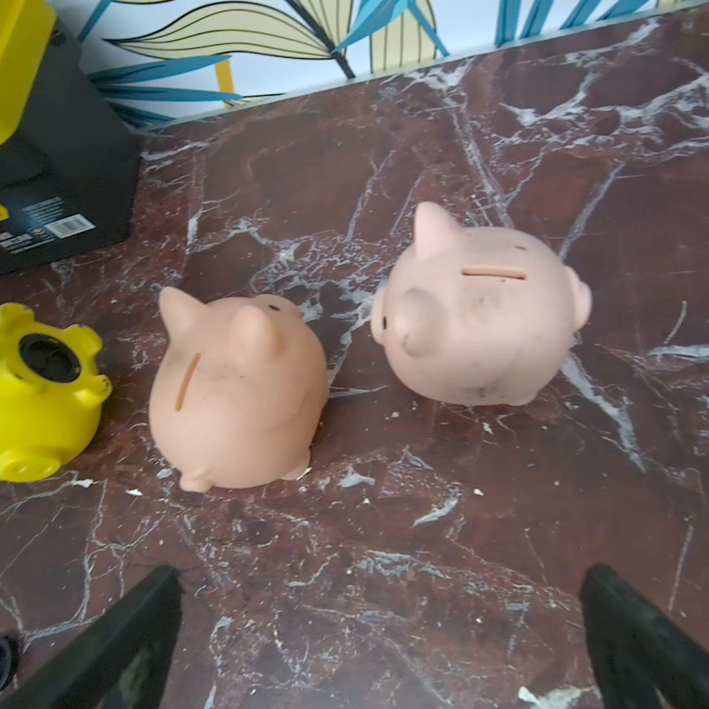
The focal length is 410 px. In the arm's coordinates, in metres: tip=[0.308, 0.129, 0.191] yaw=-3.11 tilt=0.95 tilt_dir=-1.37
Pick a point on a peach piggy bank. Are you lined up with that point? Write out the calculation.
Peach piggy bank: at (481, 309)
Where the gripper would land if lowered vertically: (443, 580)
Gap right in the picture ≈ 0.035 m
Gap up in the picture ≈ 0.115 m
Picture right, in the arm's axes = (cos(yaw), sin(yaw)) = (cos(-3.11), sin(-3.11)) = (-1.000, -0.032)
Picture up, in the arm's axes = (-sin(yaw), cos(yaw)) = (0.032, -1.000)
Move = gap right * picture right + gap up * picture up = 0.035 * (-1.000, -0.032) + 0.115 * (0.032, -1.000) = (-0.031, -0.116) m
Goal = tip + move = (0.308, 0.129) + (-0.031, -0.116) = (0.277, 0.013) m
Length of the move = sqrt((-0.031)^2 + (-0.116)^2) = 0.120 m
Lined up (within 0.02 m)? 0.120 >= 0.02, so no
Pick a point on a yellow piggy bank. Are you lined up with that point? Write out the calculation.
Yellow piggy bank: at (17, 386)
Where the gripper would land if lowered vertically: (443, 580)
Gap right in the picture ≈ -0.271 m
Gap up in the picture ≈ 0.104 m
Picture right, in the arm's axes = (cos(yaw), sin(yaw)) = (cos(-3.11), sin(-3.11)) = (-1.000, -0.032)
Picture up, in the arm's axes = (-sin(yaw), cos(yaw)) = (0.032, -1.000)
Move = gap right * picture right + gap up * picture up = -0.271 * (-1.000, -0.032) + 0.104 * (0.032, -1.000) = (0.274, -0.095) m
Goal = tip + move = (0.308, 0.129) + (0.274, -0.095) = (0.582, 0.034) m
Length of the move = sqrt(0.274^2 + (-0.095)^2) = 0.290 m
Lined up (within 0.02 m)? 0.290 >= 0.02, so no
